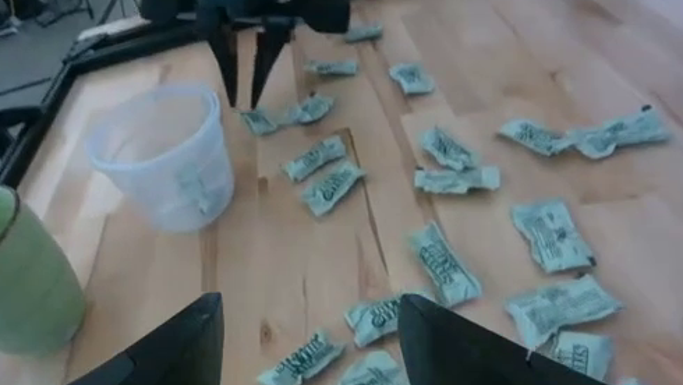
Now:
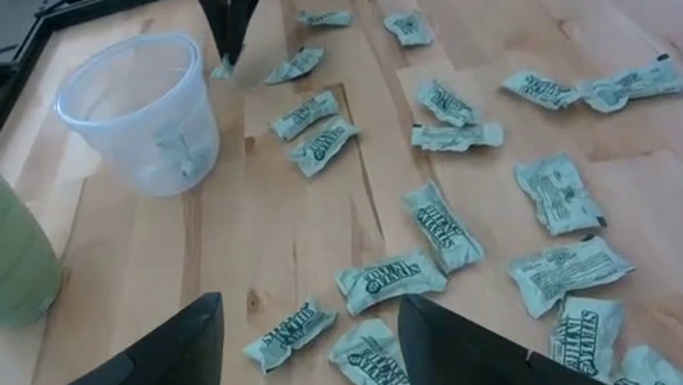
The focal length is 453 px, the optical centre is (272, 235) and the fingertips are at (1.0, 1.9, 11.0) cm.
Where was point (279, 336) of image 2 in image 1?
[290, 366]
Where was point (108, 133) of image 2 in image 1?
[131, 174]
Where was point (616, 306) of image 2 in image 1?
[606, 341]
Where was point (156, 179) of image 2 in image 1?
[175, 216]
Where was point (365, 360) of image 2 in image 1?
out of view
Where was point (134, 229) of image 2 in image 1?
[153, 263]
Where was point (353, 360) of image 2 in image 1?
out of view
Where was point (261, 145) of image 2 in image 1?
[273, 186]
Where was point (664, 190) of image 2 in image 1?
[650, 232]
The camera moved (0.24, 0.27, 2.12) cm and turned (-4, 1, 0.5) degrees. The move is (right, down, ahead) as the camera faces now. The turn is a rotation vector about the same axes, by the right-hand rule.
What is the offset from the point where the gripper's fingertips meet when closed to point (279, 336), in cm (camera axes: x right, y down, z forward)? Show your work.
In image 1: (290, 366)
Lens distortion: small
Corrected for the turn = (290, 366) rotated by (4, -1, -0.5) degrees = (283, 332)
Disparity in x = 283 - 279 = 4 px, too small to triangulate
Depth ≈ 24.1 cm
Right of the camera = (x - centre x) * depth / focal length = (279 - 272) * 24.1 / 453 = 0.4 cm
Down from the camera = (y - centre y) * depth / focal length = (336 - 235) * 24.1 / 453 = 5.4 cm
Offset = (right, down, depth) - fingertips = (0.4, 5.4, 24.1) - (1.0, 1.9, 11.0) = (-0.6, 3.5, 13.1) cm
Between the fingers? no
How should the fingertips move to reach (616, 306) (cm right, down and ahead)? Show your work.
In image 1: (606, 341)
Lens distortion: small
Corrected for the turn = (606, 341) rotated by (4, -1, -0.5) degrees = (590, 304)
Disparity in x = 590 - 616 = -26 px
Pixels from centre = 590 - 272 = 318 px
Depth = (focal length * move right - pixels from centre * move ahead) / disparity = (453 * 0.24 - 318 * 2.12) / (-26) = (108.72 - 674.16) / (-26) = -565.44 / (-26) = 21.7 cm
Right of the camera ≈ 16.7 cm
Down from the camera ≈ 3.4 cm
Offset = (right, down, depth) - fingertips = (16.7, 3.4, 21.7) - (1.0, 1.9, 11.0) = (15.7, 1.5, 10.7) cm
Between the fingers? no
